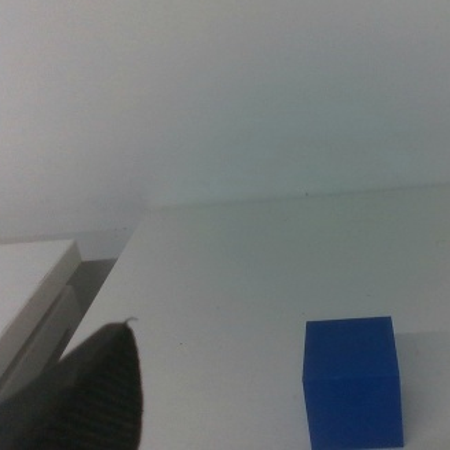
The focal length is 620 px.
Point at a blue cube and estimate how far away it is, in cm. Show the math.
Pixel: (350, 360)
Edges: (303, 387), (398, 381)
Span in pixels = sqrt((398 - 303)^2 + (387 - 381)^2) = 95 px
Actual span ≈ 4.7 cm
Depth = focal length * actual span / span in pixels = 620 * 4.7 / 95 = 30.7 cm
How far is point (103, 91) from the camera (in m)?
0.589
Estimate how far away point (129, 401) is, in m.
0.112
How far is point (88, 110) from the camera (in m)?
0.598
